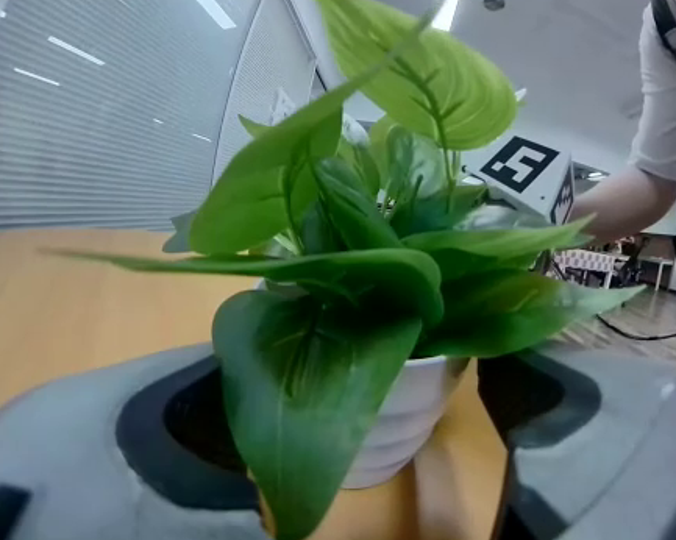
Question: Work out whether point column 234, row 149 or point column 164, row 198 is the more distant one.
Answer: point column 234, row 149

Question: What's the difference between how far point column 250, row 75 is and how far point column 199, row 47 is from the camera? (Unit: cm) Number only.
Answer: 40.0

Question: Which one's further back, point column 203, row 88 or point column 239, row 124?
Answer: point column 239, row 124

Question: Checking: how far is point column 234, row 149 from point column 203, row 88? (Unit: cm) Number only.
Answer: 40.7

